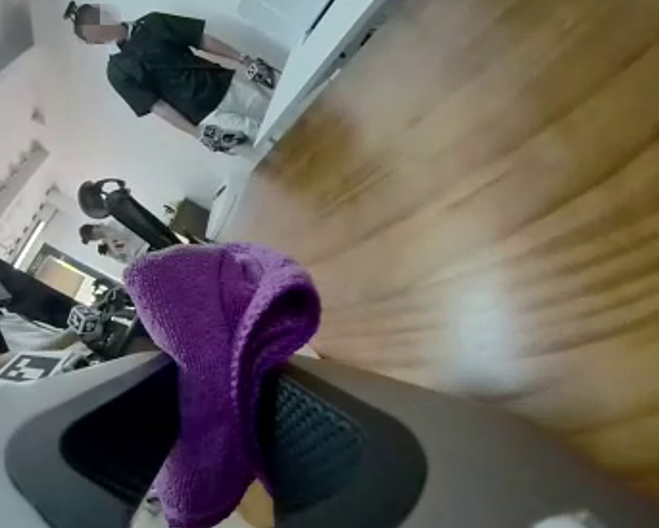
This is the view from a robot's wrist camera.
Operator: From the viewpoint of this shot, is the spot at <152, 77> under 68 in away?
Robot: Yes.
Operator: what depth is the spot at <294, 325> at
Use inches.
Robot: About 3.8 in.
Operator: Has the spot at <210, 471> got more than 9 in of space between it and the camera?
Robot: No.
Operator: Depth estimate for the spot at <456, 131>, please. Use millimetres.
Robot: About 252 mm.
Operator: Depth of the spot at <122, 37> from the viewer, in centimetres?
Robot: About 97.9 cm.
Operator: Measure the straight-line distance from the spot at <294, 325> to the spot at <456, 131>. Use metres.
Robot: About 0.242 m.
